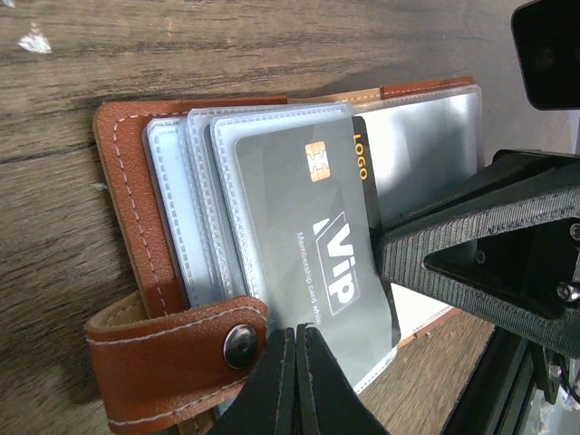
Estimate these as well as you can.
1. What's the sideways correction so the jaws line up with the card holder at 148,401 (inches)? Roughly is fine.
1 inch left.
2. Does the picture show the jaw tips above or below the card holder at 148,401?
The jaw tips appear above the card holder at 148,401 in the picture.
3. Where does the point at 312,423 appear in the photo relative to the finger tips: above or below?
The point at 312,423 appears below the finger tips in the photo.
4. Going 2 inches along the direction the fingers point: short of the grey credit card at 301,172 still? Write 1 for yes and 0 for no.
0
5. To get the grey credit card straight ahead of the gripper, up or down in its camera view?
Up.
